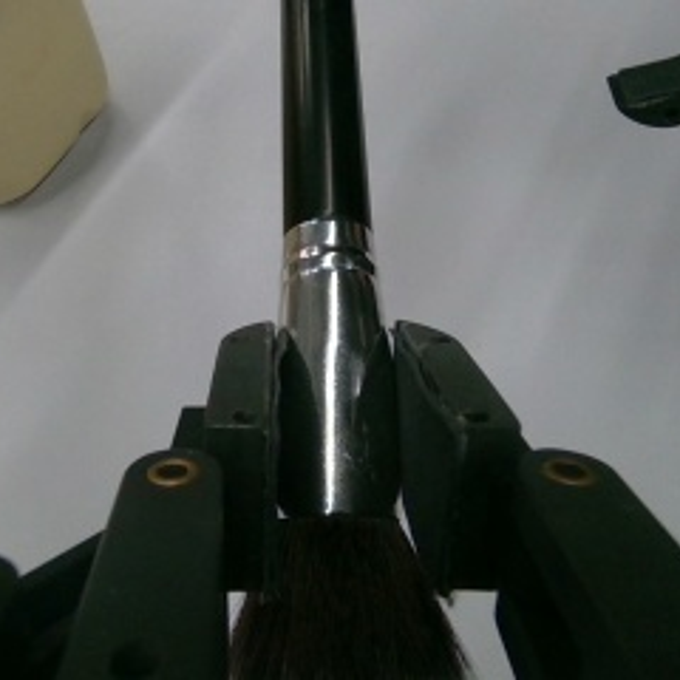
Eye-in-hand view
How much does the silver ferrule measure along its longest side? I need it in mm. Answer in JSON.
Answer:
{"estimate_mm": 41}
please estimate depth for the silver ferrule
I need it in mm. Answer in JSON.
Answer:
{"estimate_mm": 81}
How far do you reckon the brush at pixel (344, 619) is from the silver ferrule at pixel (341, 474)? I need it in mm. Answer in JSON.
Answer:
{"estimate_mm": 18}
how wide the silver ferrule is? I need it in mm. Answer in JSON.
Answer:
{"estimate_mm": 15}
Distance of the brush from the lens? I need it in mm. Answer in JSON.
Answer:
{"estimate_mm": 70}
